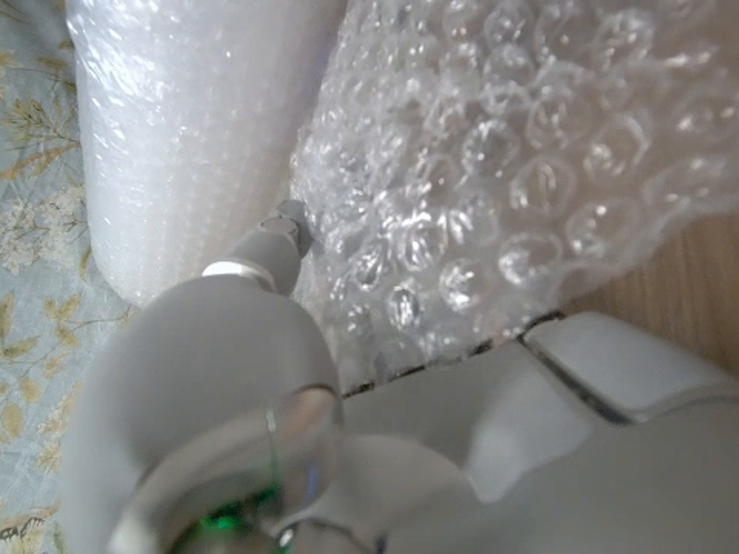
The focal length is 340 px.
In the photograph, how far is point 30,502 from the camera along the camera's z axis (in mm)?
341

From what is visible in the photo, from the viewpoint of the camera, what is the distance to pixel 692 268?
0.121 metres

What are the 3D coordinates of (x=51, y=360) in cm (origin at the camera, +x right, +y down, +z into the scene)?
(-36.1, 8.8, 39.2)

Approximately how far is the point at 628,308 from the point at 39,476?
52.2 centimetres

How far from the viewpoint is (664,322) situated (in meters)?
0.126

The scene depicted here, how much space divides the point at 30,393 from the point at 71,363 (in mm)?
45

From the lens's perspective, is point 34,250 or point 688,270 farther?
point 34,250

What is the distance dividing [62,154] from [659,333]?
66.0 cm

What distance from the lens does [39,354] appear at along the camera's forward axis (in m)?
0.393

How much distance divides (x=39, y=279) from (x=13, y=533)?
0.248 meters

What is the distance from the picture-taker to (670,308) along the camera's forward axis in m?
0.125

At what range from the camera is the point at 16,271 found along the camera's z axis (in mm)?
421

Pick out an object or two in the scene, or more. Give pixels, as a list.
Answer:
- sheet [551, 171]

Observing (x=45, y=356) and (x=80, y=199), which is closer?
(x=45, y=356)

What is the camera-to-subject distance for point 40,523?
13.14 inches

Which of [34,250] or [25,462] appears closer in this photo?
[25,462]

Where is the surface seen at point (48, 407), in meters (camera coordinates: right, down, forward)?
(-0.349, 0.131, 0.375)

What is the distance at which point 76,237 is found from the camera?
44.3cm
